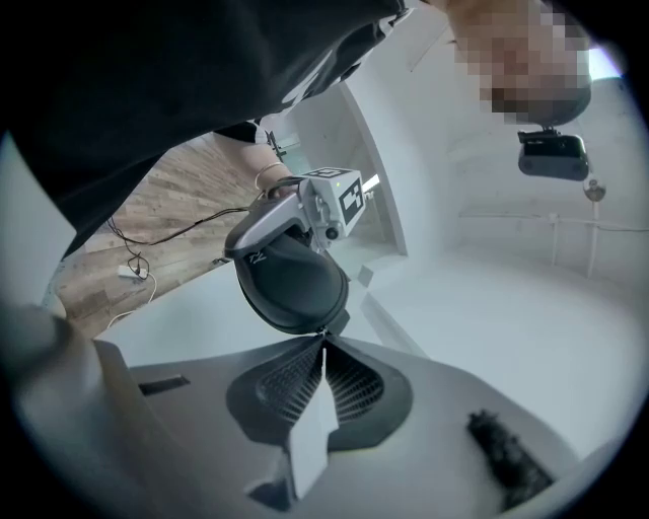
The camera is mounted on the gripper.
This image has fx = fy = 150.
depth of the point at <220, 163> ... 187.2 cm
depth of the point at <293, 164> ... 631.7 cm
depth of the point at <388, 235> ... 360.6 cm
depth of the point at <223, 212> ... 171.3 cm
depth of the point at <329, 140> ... 483.3 cm
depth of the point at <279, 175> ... 24.6 cm
